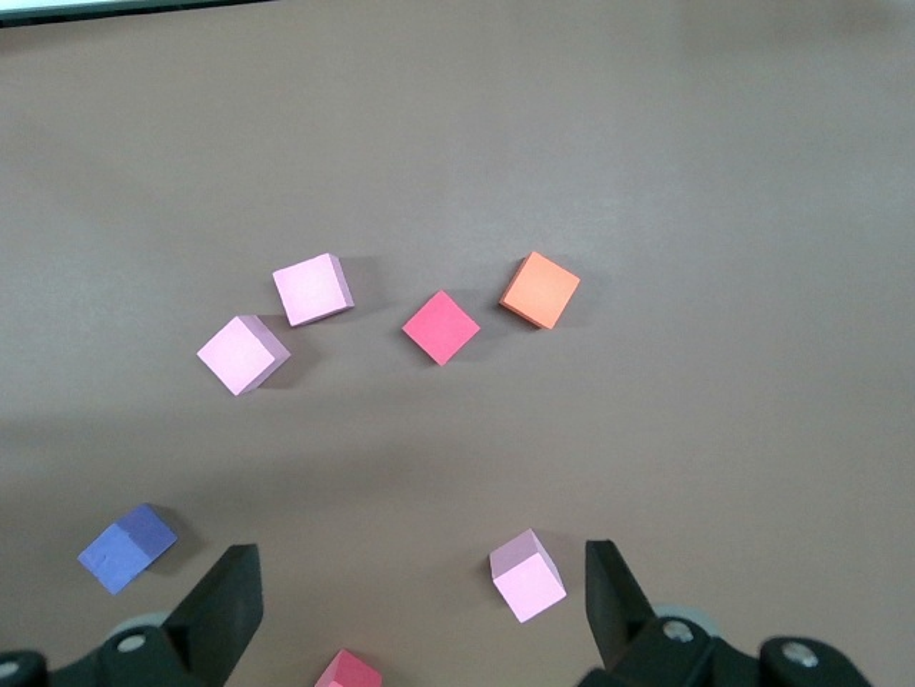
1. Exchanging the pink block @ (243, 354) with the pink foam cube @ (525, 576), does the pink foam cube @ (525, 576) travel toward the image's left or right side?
left
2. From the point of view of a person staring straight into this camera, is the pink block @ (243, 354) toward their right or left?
right
